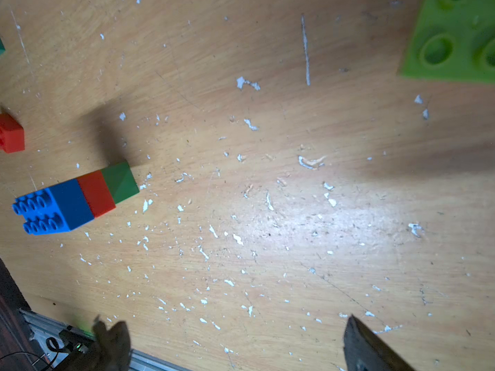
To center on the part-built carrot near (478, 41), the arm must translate right.
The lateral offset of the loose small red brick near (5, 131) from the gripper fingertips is twenty-seven centimetres to the left.
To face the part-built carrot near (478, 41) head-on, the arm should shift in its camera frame up.
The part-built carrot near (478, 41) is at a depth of seven centimetres.
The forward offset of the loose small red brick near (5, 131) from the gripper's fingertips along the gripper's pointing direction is twenty-one centimetres.
